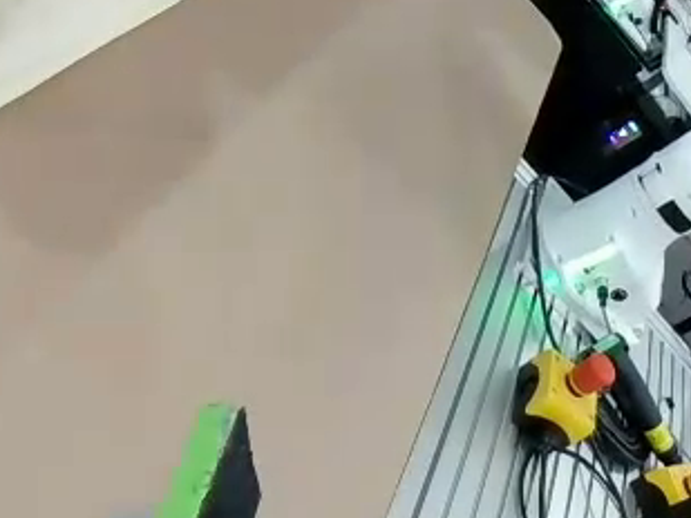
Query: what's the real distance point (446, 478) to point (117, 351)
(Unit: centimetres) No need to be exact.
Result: approximately 41 centimetres
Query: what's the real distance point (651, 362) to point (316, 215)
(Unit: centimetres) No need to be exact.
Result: approximately 74 centimetres
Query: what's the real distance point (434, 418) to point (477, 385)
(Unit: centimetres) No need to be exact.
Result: approximately 9 centimetres
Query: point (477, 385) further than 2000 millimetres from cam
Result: no
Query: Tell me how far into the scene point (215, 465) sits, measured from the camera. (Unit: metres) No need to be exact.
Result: approximately 0.12 metres
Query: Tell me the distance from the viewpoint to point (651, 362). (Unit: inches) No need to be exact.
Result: approximately 43 inches
